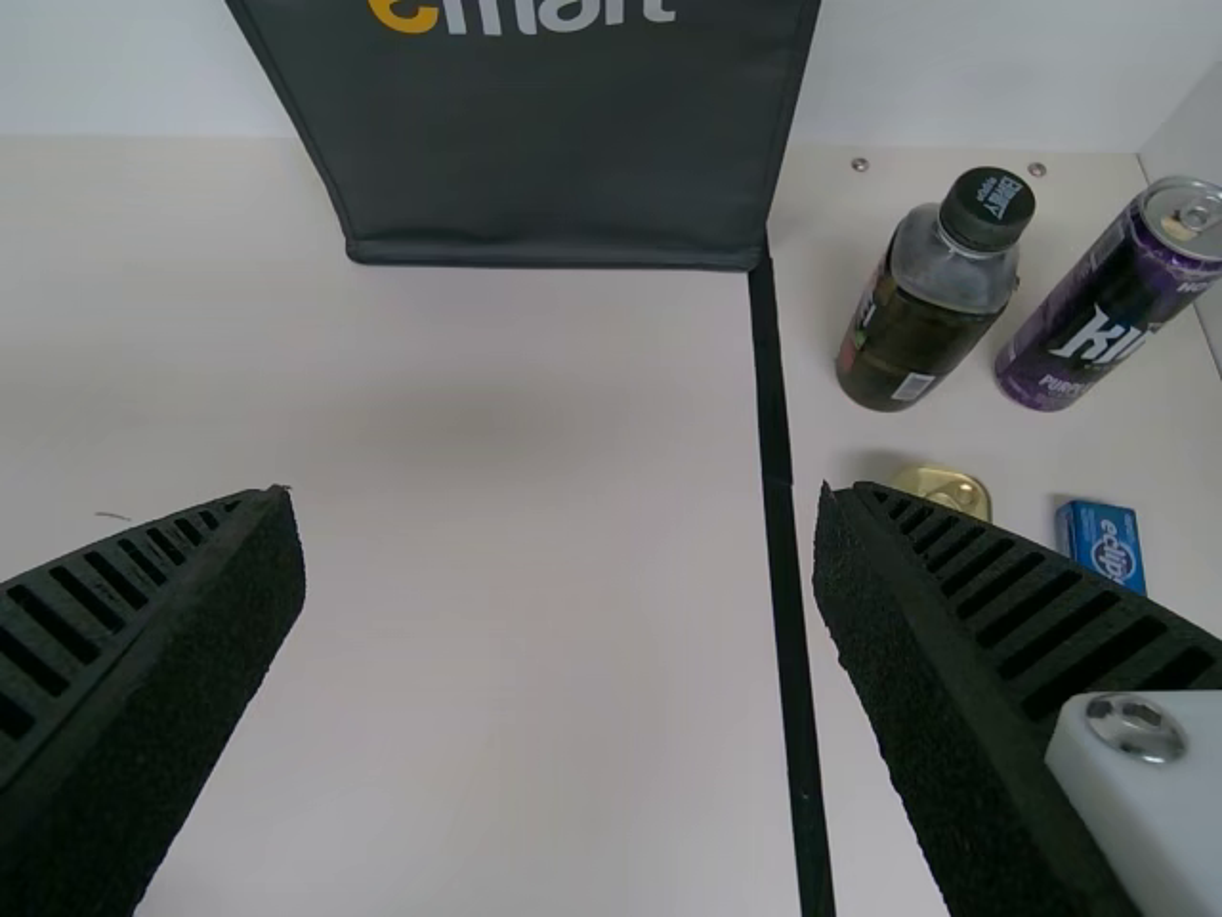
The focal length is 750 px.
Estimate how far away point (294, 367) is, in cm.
50.7
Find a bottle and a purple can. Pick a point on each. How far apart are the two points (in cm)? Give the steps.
Bottle: at (944, 281), depth ≈ 38.5 cm
Purple can: at (1156, 258), depth ≈ 36.6 cm
Difference in the image plane ≈ 9.7 cm
Depth difference = 38.5 - 36.6 = 1.9 cm
Straight-line distance = sqrt(difference in the image plane^2 + depth difference^2) = sqrt(9.7^2 + 1.9^2) = 9.9 cm
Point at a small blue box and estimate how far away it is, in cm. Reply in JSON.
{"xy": [1096, 533], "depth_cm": 43.3}
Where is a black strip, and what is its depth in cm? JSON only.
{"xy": [766, 333], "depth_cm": 52.4}
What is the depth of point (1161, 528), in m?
0.466
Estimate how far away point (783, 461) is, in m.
0.483
